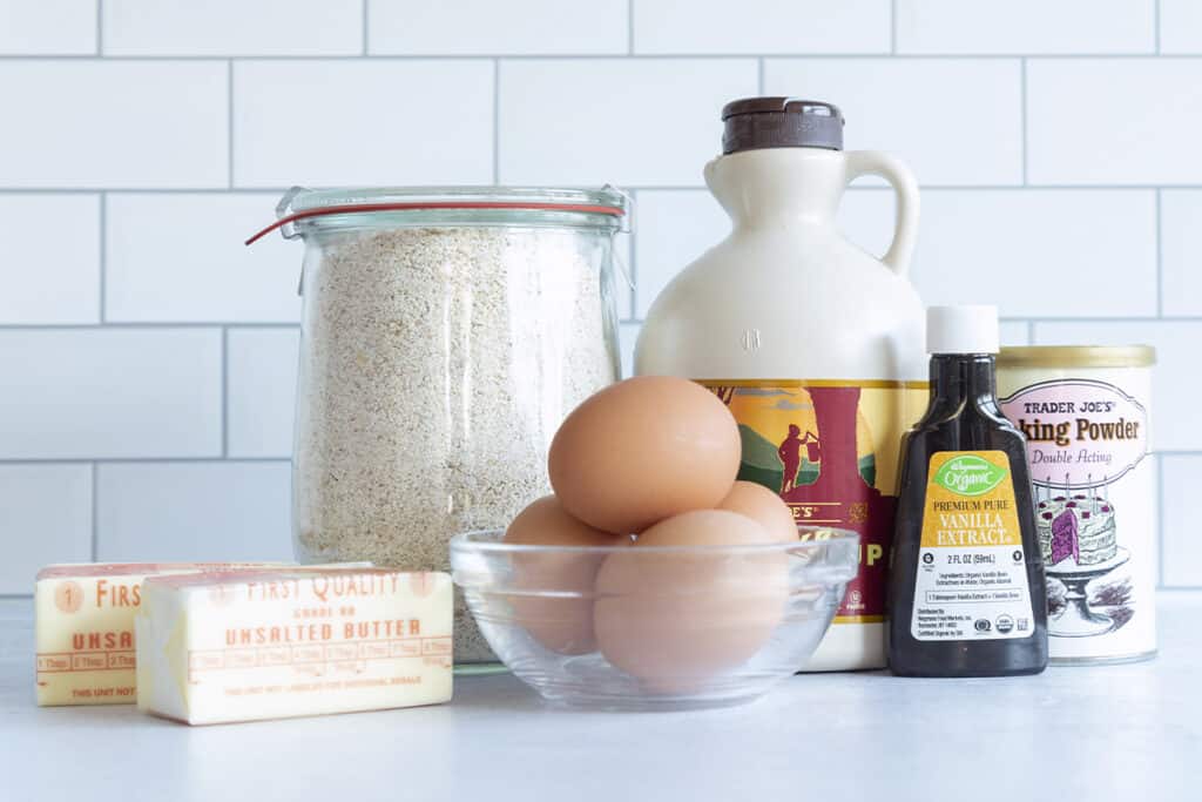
The glass jar near (441, 361) lies at roughly 70.6 centimetres from the camera.
The segment joining the maple syrup jug near (803, 338) and the glass bowl near (653, 613) has a length of 11.9 centimetres.
Comparing point (15, 482) with the glass bowl near (653, 613), the object at greater depth is point (15, 482).
The distance from the glass jar near (441, 361) to the red rubber gasket seal near (433, 204) is 5.0 centimetres.
The maple syrup jug near (803, 338) has a depth from the camera of 69.8 centimetres.
The segment joining the glass jar lid near (448, 207) and the vanilla extract bottle near (966, 519) has a length of 19.2 centimetres.
The camera sees point (958, 598) at a depth of 69.3 centimetres.
Measured from the camera, the glass jar lid near (448, 207) is 71.0 centimetres away.
